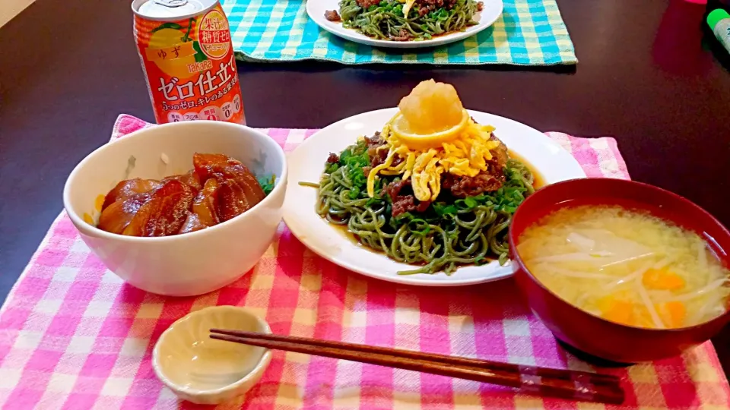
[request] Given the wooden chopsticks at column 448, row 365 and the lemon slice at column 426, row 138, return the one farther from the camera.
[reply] The lemon slice, it's more distant.
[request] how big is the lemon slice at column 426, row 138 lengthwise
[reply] Roughly 4.9 cm at its longest.
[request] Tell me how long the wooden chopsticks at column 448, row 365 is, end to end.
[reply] 21.8 cm.
